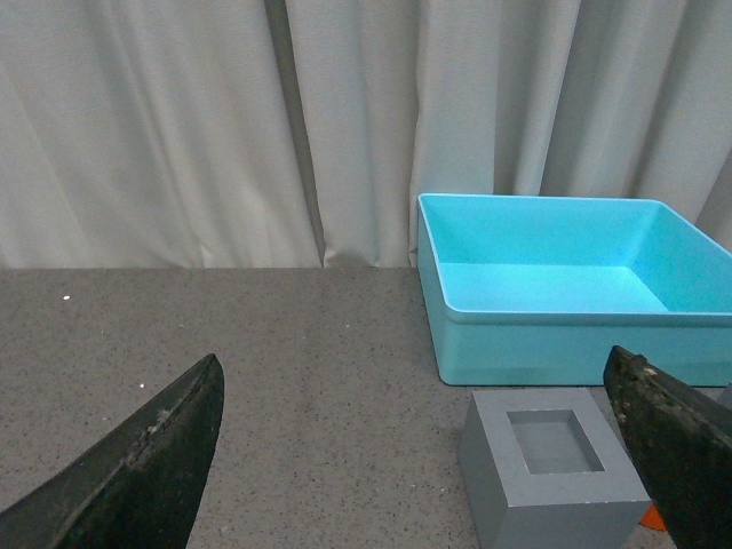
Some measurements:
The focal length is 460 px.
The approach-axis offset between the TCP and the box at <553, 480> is ten centimetres.
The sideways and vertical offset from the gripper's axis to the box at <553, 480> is eleven centimetres right and eighteen centimetres down.
